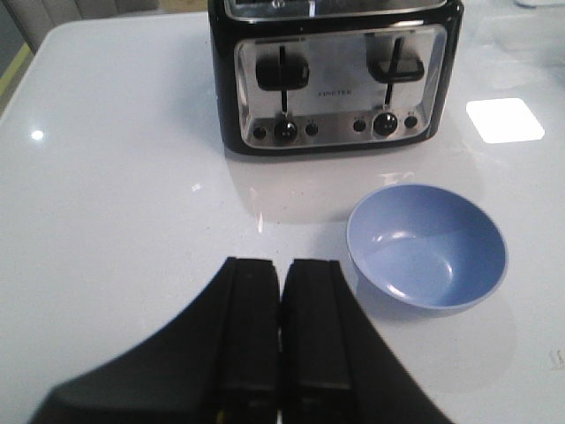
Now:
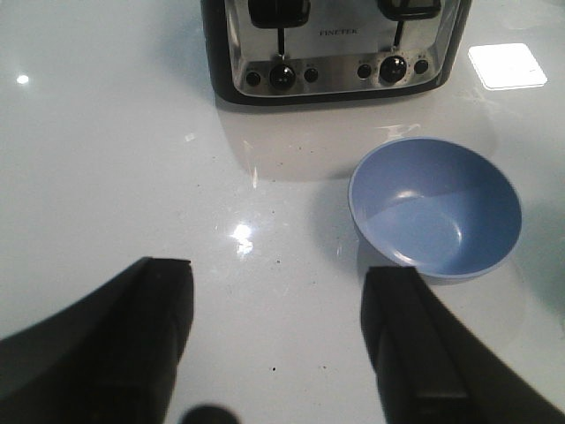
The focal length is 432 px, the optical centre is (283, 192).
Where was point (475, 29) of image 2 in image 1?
[463, 88]
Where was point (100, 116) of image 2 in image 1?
[120, 167]
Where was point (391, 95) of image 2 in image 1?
[384, 147]
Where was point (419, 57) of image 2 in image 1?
[409, 114]
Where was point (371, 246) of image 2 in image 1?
[369, 282]
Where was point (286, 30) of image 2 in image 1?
[288, 92]
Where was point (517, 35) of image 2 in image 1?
[500, 93]
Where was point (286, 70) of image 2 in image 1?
[289, 125]
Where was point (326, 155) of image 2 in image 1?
[326, 201]
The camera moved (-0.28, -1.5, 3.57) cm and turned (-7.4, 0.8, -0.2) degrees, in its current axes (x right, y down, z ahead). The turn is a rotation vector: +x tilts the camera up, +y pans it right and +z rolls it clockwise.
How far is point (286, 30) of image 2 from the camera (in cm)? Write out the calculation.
Match in image 1: (288, 92)
Lens distortion: small
Corrected for the turn = (288, 92) rotated by (7.4, -0.8, 0.2) degrees = (283, 31)
Disparity in x = 283 − 286 = -3 px, too small to triangulate
Depth ≈ 41.0 cm
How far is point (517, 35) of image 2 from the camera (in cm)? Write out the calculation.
Match in image 1: (500, 93)
Lens distortion: small
Corrected for the turn = (500, 93) rotated by (7.4, -0.8, 0.2) degrees = (501, 34)
Disparity in x = 501 − 517 = -16 px
Pixels from centre = 501 − 283 = 218 px
Depth = (focal length × move right − pixels from centre × move ahead) / disparity = (432 × (-0.28) − 218 × 3.57) / (-16) = (-120.96 − 778.26) / (-16) = -899.22 / (-16) = 56.2 cm
